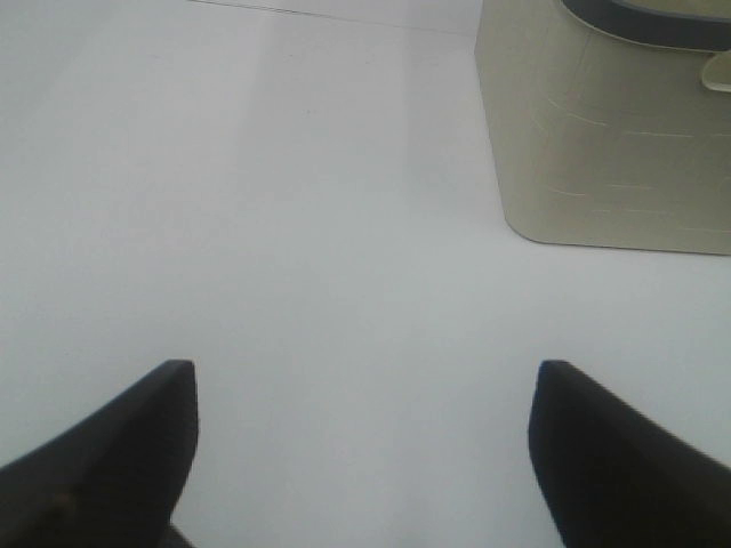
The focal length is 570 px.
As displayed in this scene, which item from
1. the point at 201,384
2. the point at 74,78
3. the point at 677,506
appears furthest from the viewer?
the point at 74,78

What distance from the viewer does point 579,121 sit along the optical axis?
349 millimetres

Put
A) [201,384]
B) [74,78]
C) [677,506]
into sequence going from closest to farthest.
1. [677,506]
2. [201,384]
3. [74,78]

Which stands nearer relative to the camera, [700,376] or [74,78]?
[700,376]

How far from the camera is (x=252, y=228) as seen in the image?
43.6cm

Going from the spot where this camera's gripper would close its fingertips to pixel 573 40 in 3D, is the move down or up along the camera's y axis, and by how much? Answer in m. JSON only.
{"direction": "up", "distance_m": 0.149}

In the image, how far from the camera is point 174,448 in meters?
0.101

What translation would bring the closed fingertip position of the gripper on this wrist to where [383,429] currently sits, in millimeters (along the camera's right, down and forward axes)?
(10, 74, 224)

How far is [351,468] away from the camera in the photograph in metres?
0.328

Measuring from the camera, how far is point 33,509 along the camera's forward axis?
6.6cm

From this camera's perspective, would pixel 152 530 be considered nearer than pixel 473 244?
Yes

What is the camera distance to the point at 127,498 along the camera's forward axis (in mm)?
85

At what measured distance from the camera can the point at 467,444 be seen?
342 mm

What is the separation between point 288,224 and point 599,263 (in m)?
0.241

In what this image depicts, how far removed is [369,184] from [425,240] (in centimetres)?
7.3

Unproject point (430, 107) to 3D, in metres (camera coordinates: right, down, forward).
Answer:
(0.062, -0.141, 0.550)

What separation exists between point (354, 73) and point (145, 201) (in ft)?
0.817

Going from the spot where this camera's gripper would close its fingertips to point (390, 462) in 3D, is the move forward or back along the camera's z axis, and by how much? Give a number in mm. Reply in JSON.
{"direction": "forward", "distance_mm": 211}

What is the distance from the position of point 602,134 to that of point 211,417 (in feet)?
0.958

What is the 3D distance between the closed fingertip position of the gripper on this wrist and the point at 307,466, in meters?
0.228

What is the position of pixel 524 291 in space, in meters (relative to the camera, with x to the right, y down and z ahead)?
(0.116, 0.027, 0.419)

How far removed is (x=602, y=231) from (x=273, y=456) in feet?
0.936

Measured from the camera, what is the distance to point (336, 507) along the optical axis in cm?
31.4

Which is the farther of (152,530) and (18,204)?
(18,204)

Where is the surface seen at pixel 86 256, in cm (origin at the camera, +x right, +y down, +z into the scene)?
(-19.8, 0.1, 40.9)

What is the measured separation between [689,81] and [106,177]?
1.351 ft

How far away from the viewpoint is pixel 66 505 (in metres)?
0.068
